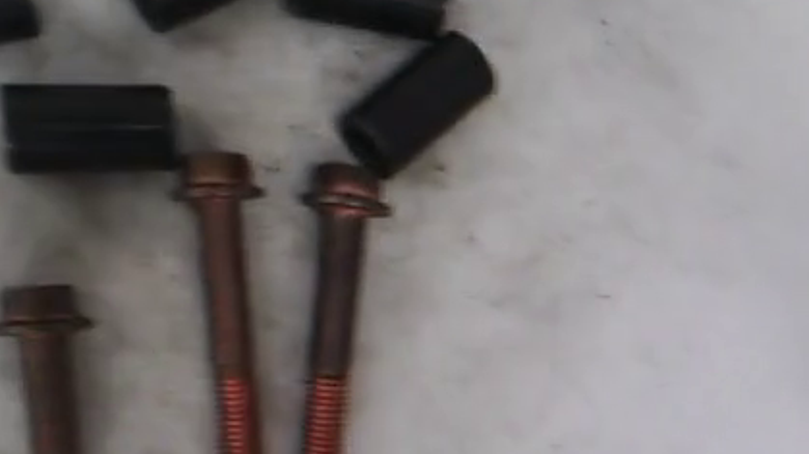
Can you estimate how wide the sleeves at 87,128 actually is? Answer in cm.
It measures about 1.7 cm.
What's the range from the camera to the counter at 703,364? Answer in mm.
Depth: 241 mm.
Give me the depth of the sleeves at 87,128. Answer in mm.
It's about 190 mm away.
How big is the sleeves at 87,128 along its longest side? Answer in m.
Around 0.033 m, longest side.
